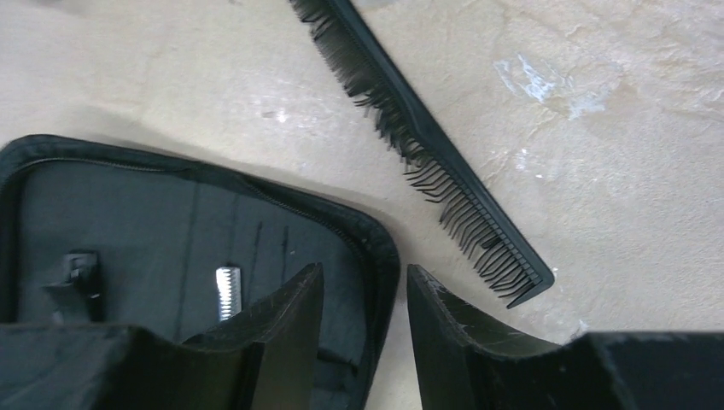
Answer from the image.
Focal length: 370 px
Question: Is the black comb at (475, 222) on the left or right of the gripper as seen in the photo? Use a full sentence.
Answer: In the photo, the black comb is found to the right of the gripper.

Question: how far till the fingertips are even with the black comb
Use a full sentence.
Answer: Along where the gripper points, the separation between its tips and the black comb is 2.4 centimeters.

